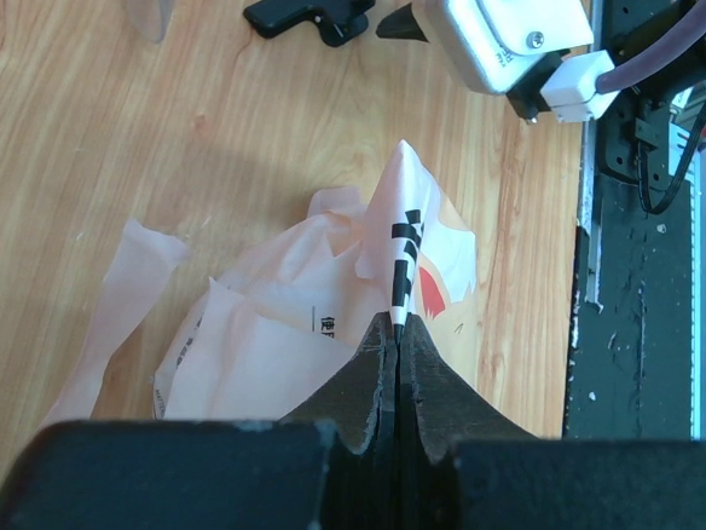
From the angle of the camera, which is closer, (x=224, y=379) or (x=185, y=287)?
(x=224, y=379)

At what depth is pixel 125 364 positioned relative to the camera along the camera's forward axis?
0.827ft

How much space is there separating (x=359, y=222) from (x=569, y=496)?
0.135 metres

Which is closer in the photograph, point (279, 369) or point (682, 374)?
point (279, 369)

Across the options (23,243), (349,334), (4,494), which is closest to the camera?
(4,494)

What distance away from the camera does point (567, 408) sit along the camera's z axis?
1.101ft

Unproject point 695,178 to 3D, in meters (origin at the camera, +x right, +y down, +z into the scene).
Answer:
(0.294, -0.074, 0.420)

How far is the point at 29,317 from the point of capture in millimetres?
243

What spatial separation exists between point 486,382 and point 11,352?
246mm

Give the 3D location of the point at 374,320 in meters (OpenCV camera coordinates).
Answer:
(0.006, 0.015, 0.139)

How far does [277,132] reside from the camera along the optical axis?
0.299m

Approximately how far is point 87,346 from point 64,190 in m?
0.074

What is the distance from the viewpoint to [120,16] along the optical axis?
0.280 meters

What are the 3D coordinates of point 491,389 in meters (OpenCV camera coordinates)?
(0.086, 0.077, 0.319)

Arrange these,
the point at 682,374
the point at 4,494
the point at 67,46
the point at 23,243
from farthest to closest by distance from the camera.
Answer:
the point at 682,374, the point at 67,46, the point at 23,243, the point at 4,494

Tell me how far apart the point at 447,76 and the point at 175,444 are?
352mm

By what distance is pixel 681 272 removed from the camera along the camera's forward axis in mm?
392

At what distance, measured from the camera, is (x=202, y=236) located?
27.5 centimetres

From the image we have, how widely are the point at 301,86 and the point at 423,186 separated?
0.594 ft

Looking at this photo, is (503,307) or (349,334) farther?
(503,307)

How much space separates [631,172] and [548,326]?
14.8cm

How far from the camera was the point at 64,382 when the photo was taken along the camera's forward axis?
0.797 feet

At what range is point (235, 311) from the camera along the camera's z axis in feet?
0.547
